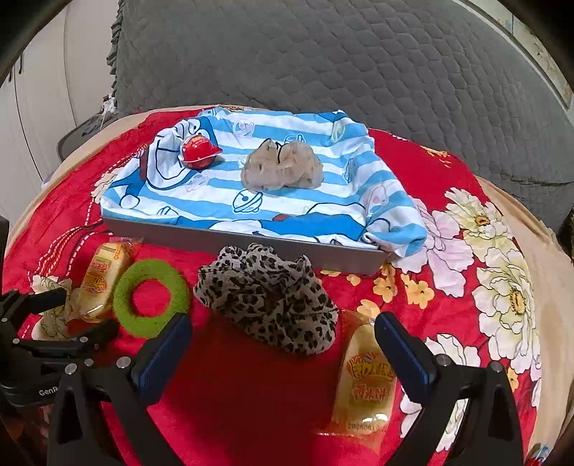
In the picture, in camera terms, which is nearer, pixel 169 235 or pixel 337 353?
pixel 337 353

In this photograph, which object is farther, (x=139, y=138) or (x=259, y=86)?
(x=259, y=86)

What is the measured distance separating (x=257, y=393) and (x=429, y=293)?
170mm

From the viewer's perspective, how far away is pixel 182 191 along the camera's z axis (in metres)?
0.25

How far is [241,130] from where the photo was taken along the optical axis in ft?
1.02

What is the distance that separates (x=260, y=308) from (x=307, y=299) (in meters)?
0.03

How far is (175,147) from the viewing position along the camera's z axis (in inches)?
10.59

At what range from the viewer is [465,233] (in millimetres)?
228

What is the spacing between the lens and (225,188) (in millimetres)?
254

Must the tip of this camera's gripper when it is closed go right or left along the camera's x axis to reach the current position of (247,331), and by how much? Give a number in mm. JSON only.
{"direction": "left", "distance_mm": 29}

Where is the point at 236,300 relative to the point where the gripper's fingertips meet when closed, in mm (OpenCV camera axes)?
(-33, -4, 9)

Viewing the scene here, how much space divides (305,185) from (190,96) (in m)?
0.53

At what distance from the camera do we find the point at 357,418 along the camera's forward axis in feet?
0.33

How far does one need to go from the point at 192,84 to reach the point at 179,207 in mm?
494

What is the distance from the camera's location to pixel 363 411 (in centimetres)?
10.3

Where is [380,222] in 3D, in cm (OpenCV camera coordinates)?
(8.5, -2.5, 18.2)

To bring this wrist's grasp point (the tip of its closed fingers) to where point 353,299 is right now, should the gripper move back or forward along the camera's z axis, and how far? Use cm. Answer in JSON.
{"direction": "forward", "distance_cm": 4.8}

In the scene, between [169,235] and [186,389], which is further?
[169,235]

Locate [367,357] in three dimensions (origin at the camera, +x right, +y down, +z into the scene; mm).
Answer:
(54, 70, 125)

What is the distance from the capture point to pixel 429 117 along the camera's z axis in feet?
1.35

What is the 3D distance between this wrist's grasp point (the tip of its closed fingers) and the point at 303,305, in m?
0.02

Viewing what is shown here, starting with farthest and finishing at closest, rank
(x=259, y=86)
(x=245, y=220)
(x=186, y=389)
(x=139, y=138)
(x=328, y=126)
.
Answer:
(x=259, y=86), (x=139, y=138), (x=328, y=126), (x=245, y=220), (x=186, y=389)

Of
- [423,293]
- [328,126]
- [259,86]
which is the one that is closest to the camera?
[423,293]

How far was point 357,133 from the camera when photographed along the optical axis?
26.8 cm

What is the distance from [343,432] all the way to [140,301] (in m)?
0.19

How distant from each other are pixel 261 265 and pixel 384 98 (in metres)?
0.55

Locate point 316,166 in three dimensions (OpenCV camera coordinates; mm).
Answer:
(34, -94, 232)
